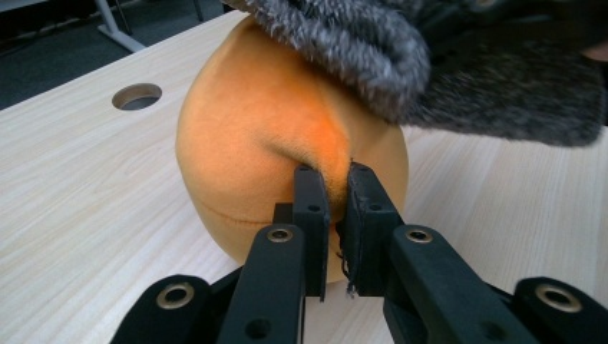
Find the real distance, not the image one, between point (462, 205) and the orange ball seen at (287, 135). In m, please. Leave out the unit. 0.198
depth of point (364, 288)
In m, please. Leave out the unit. 0.074
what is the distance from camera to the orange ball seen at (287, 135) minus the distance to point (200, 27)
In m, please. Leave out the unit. -0.346
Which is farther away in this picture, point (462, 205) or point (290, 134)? point (462, 205)
